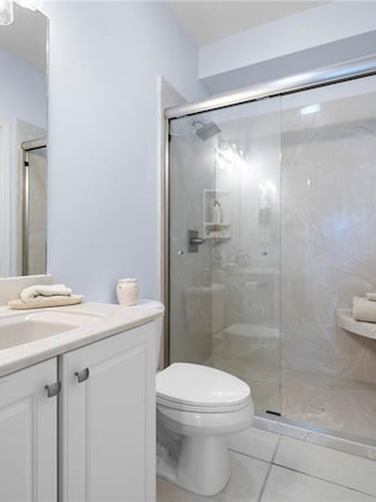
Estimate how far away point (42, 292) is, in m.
1.151
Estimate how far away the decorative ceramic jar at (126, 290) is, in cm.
154.5
